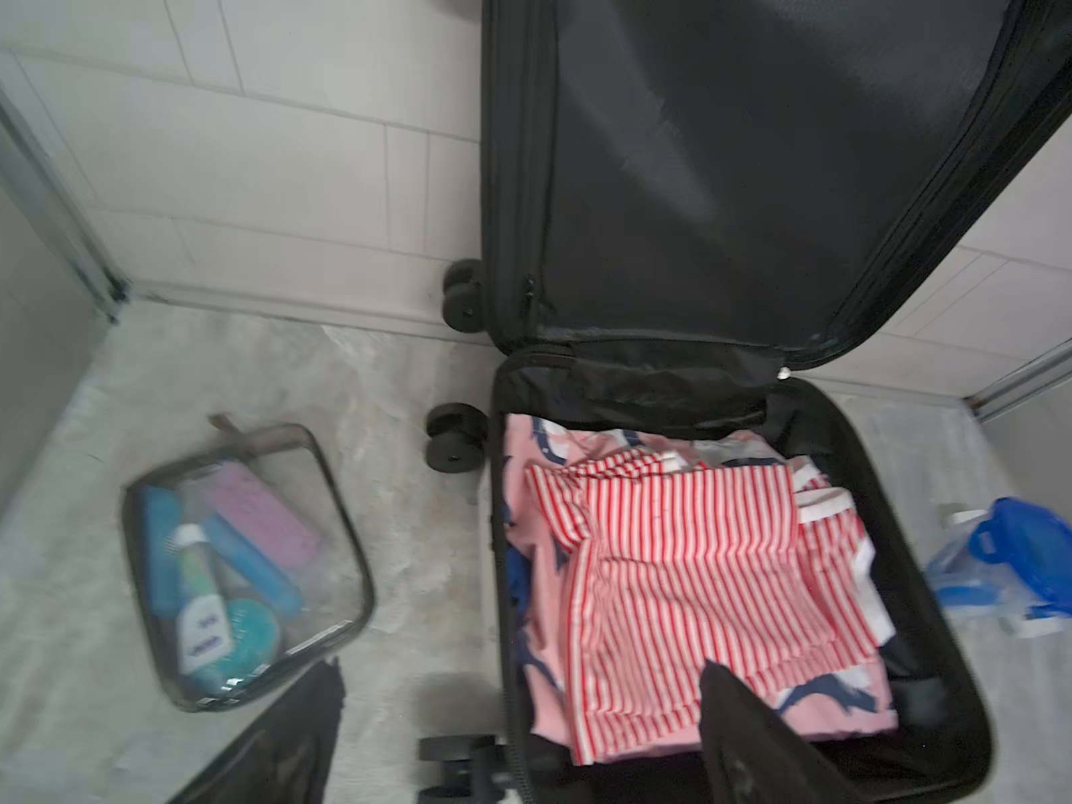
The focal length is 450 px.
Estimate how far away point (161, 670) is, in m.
0.314
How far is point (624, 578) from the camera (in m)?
0.355
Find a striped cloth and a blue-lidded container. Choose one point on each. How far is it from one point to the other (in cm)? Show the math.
Striped cloth: at (705, 576), depth ≈ 36.8 cm
Blue-lidded container: at (1018, 565), depth ≈ 35.4 cm
Difference in the image plane ≈ 24.1 cm
Depth difference = 36.8 - 35.4 = 1.4 cm
Distance = √(difference in the image plane² + depth difference²) = √(24.1² + 1.4²) = 24.1 cm
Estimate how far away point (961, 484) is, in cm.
58.5
